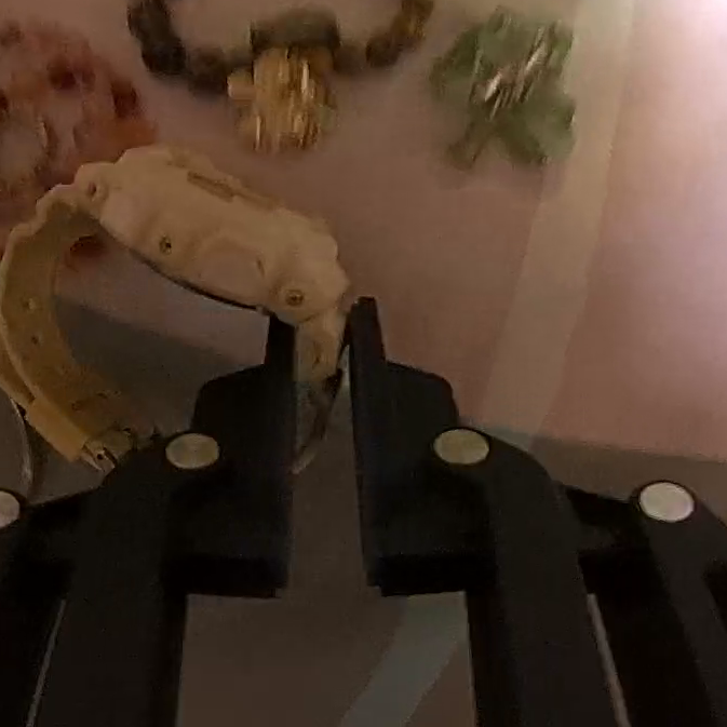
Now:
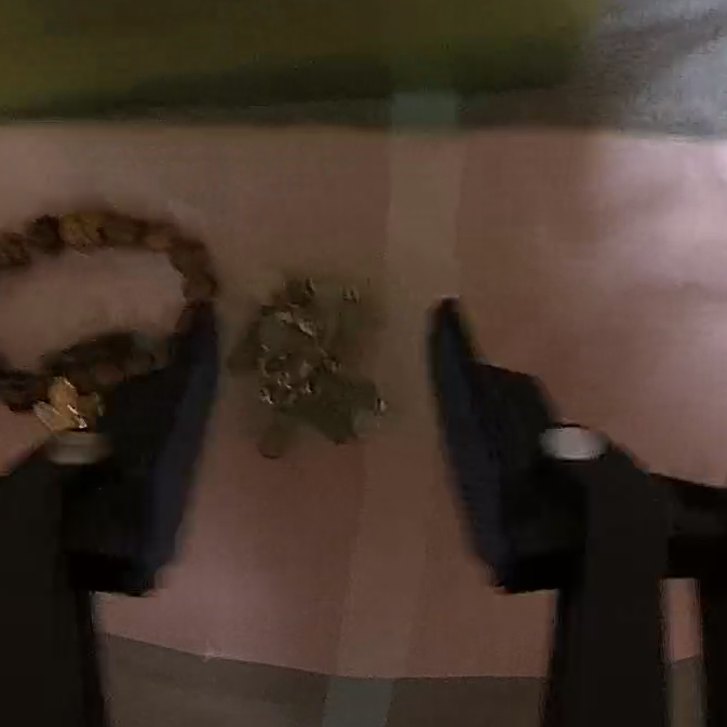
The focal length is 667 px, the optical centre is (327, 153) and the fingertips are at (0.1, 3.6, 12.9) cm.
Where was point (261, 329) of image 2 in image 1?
[478, 41]
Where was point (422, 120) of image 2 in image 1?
out of view
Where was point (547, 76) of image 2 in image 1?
out of view
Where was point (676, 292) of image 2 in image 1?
out of view
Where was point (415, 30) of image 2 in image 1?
out of view
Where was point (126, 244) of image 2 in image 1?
out of view
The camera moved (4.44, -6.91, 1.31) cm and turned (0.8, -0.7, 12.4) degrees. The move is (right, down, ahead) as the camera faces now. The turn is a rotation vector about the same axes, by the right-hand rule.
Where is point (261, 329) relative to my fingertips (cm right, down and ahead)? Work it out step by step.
Match in image 1: (478, 41)
Lens distortion: small
Without the rotation = (478, 41) rotated by (-0.8, 0.7, -12.4) degrees = (460, 20)
Disparity in y = 20 - 329 = -309 px
Pixels from centre = 20 - 153 = -133 px
Depth = (focal length * move down - pixels from centre * move ahead) / disparity = (667 * (-6.91) - (-133) * 1.31) / (-309) = (-4608.97 - (-174.23)) / (-309) = -4434.74 / (-309) = 14.4 cm
Right of the camera = (x - centre x) * depth / focal length = (261 - 327) * 14.4 / 667 = -1.4 cm
Down from the camera = (y - centre y) * depth / focal length = (329 - 153) * 14.4 / 667 = 3.8 cm
Offset = (right, down, depth) - fingertips = (-1.4, 3.8, 14.4) - (0.1, 3.6, 12.9) = (-1.5, 0.2, 1.5) cm
Between the fingers? maybe
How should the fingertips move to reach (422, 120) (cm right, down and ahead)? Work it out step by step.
Match in image 1: out of view, so can't triangulate
Estimated depth: about 15.4 cm
Right of the camera = (x - centre x) * depth / focal length = (422 - 327) * 15.4 / 667 = 2.2 cm
Down from the camera = (y - centre y) * depth / focal length = (120 - 153) * 15.4 / 667 = -0.8 cm
Offset = (right, down, depth) - fingertips = (2.2, -0.8, 15.4) - (0.1, 3.6, 12.9) = (2.1, -4.4, 2.5) cm
Between the fingers? no
